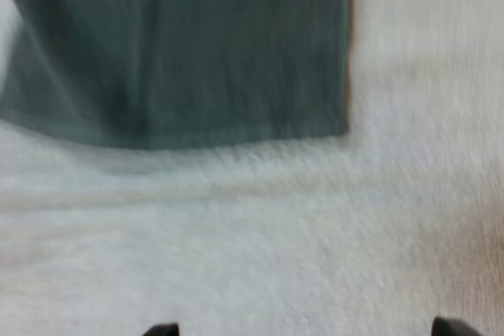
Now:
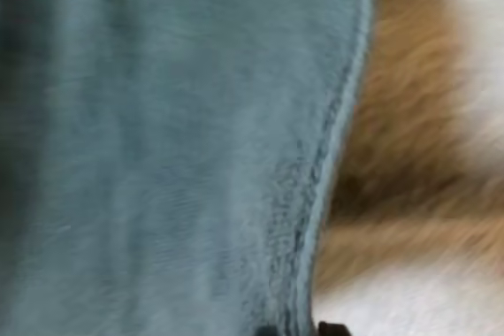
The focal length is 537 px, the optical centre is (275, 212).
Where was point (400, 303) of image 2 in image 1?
[278, 235]
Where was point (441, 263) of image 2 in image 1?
[303, 210]
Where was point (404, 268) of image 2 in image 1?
[282, 213]
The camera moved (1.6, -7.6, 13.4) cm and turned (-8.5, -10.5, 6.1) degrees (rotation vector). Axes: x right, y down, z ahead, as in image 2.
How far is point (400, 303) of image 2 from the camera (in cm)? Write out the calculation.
In image 1: (278, 235)
Lens distortion: small
With the camera's turn undone = (278, 235) rotated by (8.5, 10.5, -6.1) degrees = (376, 149)
Parallax in y = 149 - 303 = -154 px
Pixels from centre = 149 - 212 = -63 px
Depth = (focal length * move down - pixels from centre * move ahead) / parallax = (537 * (-7.6) - (-63) * 13.4) / (-154) = (-4081.2 - (-844.2)) / (-154) = -3237 / (-154) = 21.0 cm
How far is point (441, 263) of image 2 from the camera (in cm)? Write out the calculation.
In image 1: (303, 210)
Lens distortion: small
With the camera's turn undone = (303, 210) rotated by (8.5, 10.5, -6.1) degrees = (400, 120)
Parallax in y = 120 - 263 = -143 px
Pixels from centre = 120 - 212 = -92 px
Depth = (focal length * move down - pixels from centre * move ahead) / parallax = (537 * (-7.6) - (-92) * 13.4) / (-143) = (-4081.2 - (-1232.8)) / (-143) = -2848.4 / (-143) = 19.9 cm
